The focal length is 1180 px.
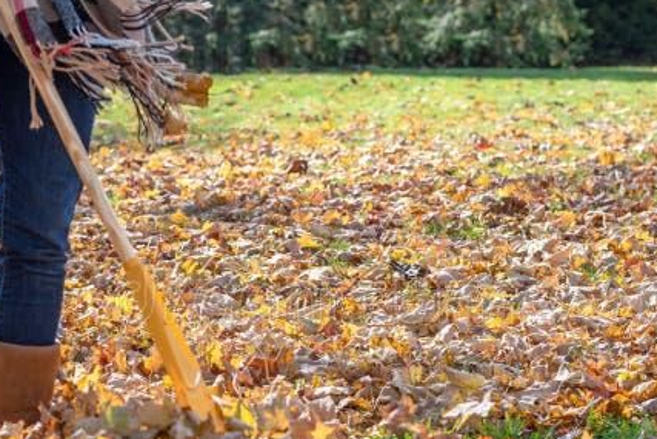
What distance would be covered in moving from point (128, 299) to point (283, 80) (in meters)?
11.7

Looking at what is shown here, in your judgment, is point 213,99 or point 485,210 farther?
point 213,99

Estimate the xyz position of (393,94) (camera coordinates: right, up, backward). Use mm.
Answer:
(766, 1471, -14053)

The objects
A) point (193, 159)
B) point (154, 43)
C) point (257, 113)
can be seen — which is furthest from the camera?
point (257, 113)

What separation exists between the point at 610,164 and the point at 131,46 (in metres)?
5.03

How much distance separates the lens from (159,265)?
221 inches

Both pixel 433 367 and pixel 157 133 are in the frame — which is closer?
pixel 157 133

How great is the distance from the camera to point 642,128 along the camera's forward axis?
935cm

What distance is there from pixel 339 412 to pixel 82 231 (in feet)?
11.8

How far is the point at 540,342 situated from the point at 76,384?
1552mm

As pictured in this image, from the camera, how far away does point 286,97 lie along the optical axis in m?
14.0

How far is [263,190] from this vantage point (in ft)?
23.9

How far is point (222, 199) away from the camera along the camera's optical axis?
706cm

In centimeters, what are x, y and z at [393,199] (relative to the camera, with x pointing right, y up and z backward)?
(37, 11, -676)

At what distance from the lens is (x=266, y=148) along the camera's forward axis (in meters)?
9.46

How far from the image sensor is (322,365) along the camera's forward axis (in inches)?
149

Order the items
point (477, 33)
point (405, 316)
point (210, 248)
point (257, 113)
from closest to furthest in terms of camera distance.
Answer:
point (405, 316), point (210, 248), point (257, 113), point (477, 33)

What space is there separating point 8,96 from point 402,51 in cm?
2263

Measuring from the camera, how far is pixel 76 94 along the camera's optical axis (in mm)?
2867

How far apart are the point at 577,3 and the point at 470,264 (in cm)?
2402

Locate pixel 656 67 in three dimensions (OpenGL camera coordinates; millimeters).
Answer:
(6773, 3143, -24478)

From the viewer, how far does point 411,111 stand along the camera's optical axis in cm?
1179

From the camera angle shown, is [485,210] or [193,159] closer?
[485,210]
